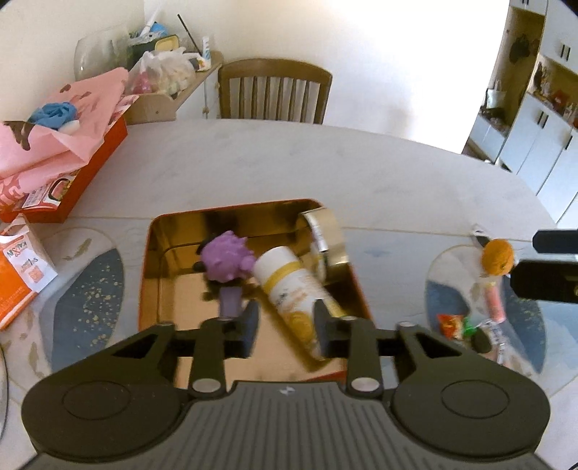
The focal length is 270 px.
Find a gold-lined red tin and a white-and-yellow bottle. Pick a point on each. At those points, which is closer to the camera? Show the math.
Gold-lined red tin: at (158, 253), depth ≈ 26.7 cm
White-and-yellow bottle: at (294, 289), depth ≈ 22.6 cm
Comparison: 22.6 < 26.7
Closer to the camera: white-and-yellow bottle
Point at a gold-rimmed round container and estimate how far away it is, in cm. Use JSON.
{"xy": [325, 238], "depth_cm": 22.9}
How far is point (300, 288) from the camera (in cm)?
22.6
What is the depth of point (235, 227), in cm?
29.4
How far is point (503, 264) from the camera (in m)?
0.287
